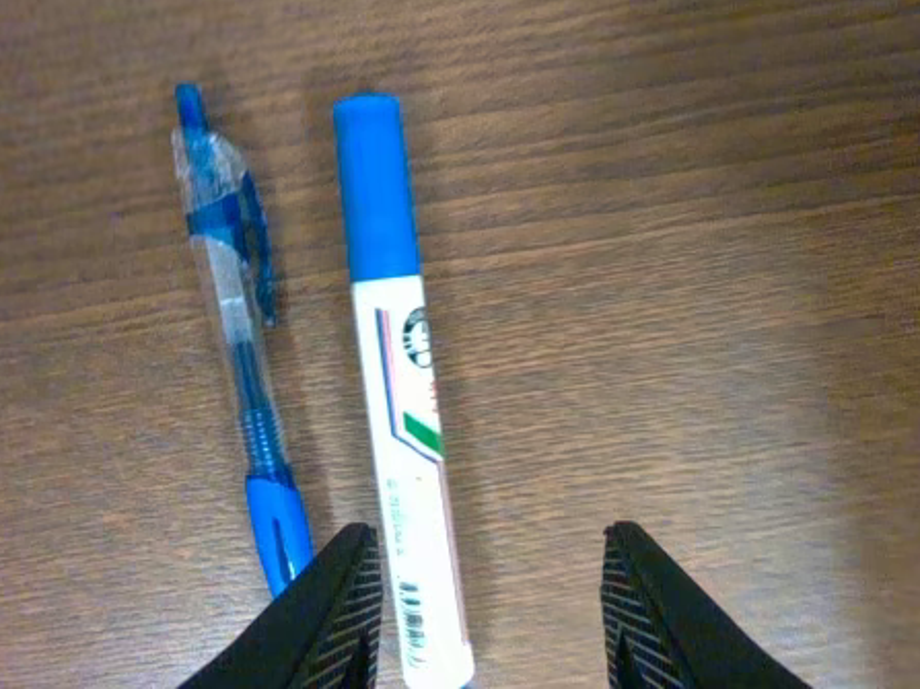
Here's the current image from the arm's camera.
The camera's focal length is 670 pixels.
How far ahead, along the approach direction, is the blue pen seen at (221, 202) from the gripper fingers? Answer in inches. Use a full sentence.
For the fingertips to be even with the blue pen seen at (221, 202), the arm must advance 2.9 in.
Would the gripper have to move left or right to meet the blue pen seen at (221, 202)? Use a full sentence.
From the hand's current position, the blue pen seen at (221, 202) is to the left.
